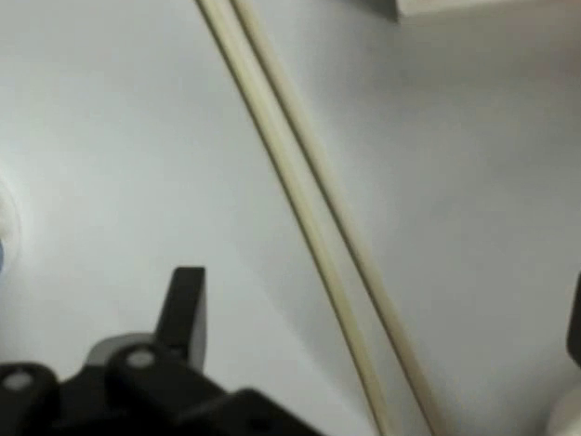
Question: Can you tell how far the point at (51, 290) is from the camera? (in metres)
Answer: 0.28 metres

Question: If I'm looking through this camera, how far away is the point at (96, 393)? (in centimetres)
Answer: 11 centimetres

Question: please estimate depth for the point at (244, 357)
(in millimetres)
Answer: 274 millimetres

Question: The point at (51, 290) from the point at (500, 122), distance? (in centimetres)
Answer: 19 centimetres

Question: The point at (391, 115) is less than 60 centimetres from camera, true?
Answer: Yes

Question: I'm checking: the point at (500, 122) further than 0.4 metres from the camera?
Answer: No

